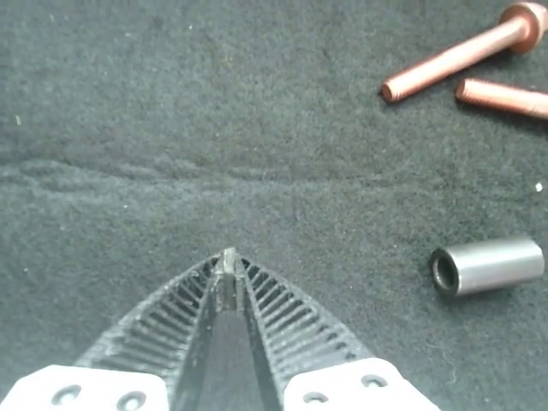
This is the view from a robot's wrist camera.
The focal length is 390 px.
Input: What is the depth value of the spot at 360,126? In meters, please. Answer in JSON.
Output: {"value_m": 0.164}
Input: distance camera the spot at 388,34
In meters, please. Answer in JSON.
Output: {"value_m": 0.177}
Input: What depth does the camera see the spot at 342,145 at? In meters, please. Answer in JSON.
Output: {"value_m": 0.161}
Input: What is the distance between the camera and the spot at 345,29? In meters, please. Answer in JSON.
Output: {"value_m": 0.175}
